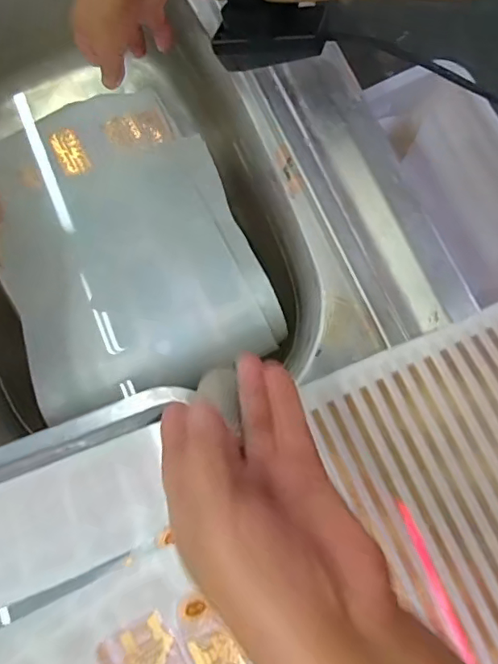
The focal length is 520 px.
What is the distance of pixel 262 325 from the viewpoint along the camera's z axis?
0.468 metres

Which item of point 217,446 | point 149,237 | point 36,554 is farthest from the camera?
point 149,237

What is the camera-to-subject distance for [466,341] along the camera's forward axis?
1.215ft

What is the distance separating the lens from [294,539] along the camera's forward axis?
21.6 centimetres

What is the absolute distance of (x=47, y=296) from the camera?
48.5 cm

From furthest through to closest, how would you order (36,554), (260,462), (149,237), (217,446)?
(149,237) → (36,554) → (260,462) → (217,446)

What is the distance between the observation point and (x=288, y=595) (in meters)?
0.199

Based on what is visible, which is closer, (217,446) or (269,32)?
(217,446)

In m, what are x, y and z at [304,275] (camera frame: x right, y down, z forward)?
(0.045, -0.048, 0.433)

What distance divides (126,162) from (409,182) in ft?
1.882

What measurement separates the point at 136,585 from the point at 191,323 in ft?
0.657

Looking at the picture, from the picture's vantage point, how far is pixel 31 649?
1.182 ft

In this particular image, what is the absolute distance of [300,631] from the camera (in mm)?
194

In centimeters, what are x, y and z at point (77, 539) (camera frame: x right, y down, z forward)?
(-11.4, 13.4, 36.3)

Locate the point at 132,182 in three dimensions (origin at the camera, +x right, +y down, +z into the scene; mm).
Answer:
(-119, -153, 512)

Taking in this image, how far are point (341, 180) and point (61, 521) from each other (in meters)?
0.309

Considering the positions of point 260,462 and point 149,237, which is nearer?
point 260,462

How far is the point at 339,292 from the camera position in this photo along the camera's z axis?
0.381m

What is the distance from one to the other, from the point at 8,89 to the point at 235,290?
12.51 inches

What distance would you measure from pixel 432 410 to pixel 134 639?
9.55 inches

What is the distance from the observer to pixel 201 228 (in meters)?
0.491

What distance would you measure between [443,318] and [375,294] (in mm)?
49

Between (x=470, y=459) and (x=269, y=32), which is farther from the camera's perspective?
(x=470, y=459)
